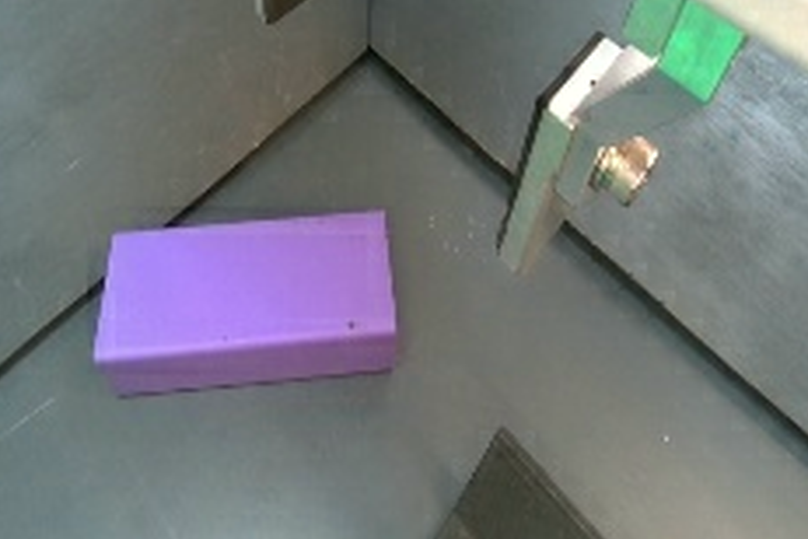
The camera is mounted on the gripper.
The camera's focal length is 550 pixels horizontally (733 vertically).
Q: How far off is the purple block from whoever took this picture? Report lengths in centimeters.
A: Looks like 28.2 centimetres.
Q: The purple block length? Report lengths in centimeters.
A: I'd guess 14.6 centimetres.
